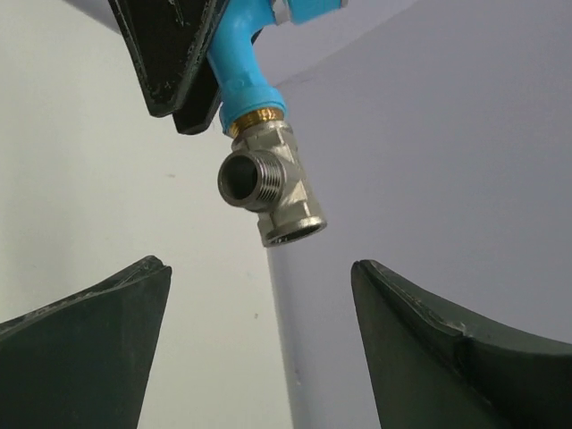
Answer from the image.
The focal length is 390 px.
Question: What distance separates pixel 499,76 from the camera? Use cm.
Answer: 69.3 cm

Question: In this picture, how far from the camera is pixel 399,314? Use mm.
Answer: 97 mm

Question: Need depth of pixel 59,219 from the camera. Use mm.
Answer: 504 mm

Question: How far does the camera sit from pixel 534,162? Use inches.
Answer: 25.1 in

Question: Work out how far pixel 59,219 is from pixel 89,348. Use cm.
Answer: 49.6 cm

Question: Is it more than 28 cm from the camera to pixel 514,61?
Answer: yes

